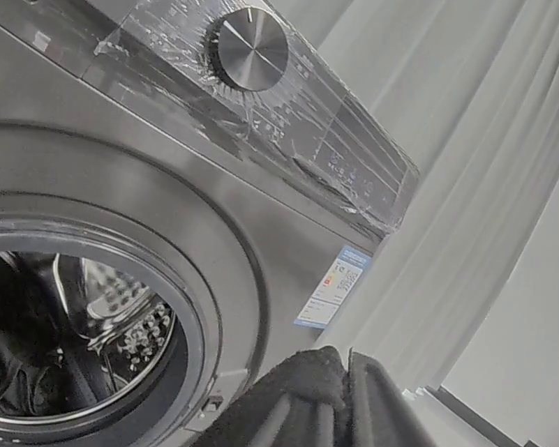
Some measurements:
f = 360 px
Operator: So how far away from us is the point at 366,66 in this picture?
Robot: 86 centimeters.
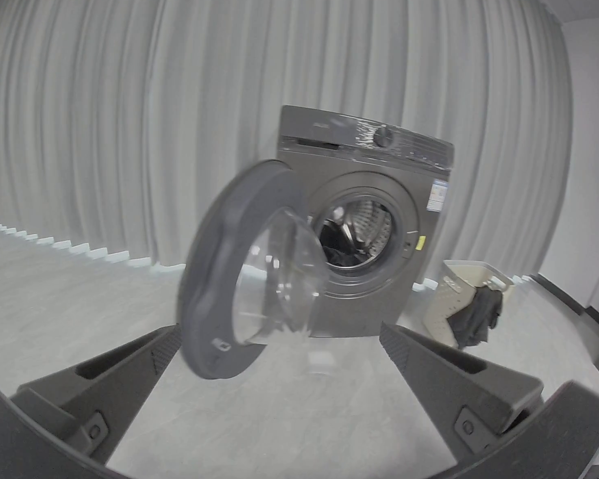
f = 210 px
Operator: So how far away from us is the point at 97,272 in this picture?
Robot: 90 centimeters.
